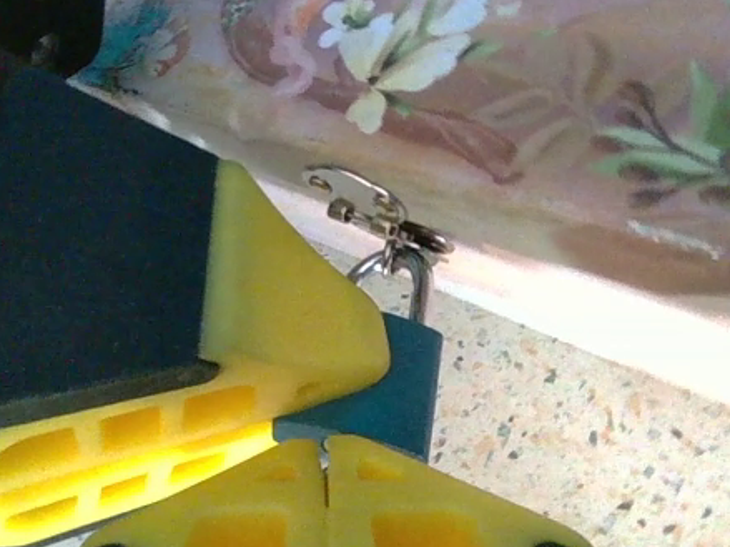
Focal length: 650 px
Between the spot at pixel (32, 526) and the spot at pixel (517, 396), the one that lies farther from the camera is the spot at pixel (517, 396).
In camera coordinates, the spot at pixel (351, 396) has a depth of 11 centimeters.
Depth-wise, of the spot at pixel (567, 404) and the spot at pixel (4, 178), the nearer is the spot at pixel (4, 178).
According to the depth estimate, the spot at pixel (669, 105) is 9 centimeters from the camera.
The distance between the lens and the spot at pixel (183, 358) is 8 centimeters.
